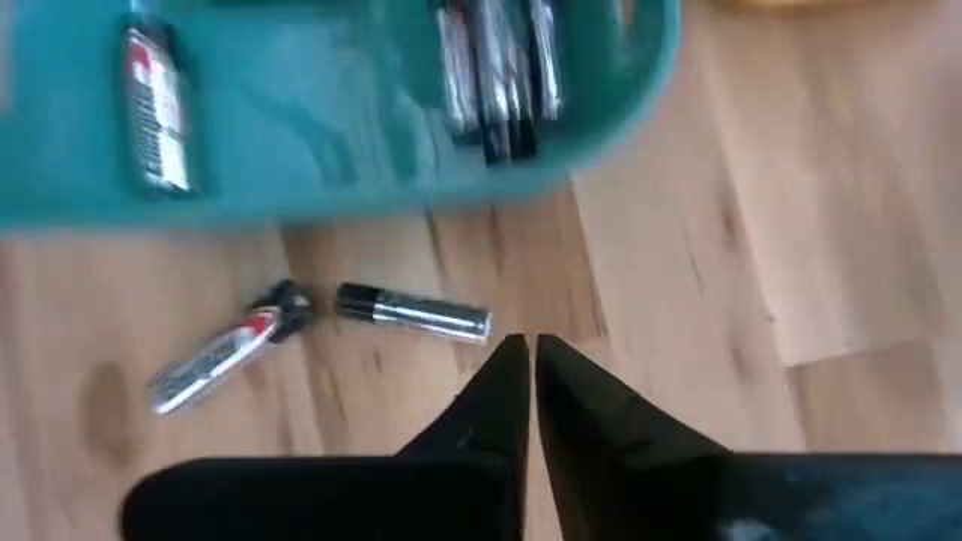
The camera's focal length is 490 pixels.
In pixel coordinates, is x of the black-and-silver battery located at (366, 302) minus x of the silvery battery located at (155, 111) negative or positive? positive
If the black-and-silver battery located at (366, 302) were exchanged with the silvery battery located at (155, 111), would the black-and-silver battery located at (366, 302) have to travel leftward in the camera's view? yes
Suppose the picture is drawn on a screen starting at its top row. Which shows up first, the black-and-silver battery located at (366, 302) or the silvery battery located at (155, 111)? the silvery battery
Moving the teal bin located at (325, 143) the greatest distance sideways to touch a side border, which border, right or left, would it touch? right
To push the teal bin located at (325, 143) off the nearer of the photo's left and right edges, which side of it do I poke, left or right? right
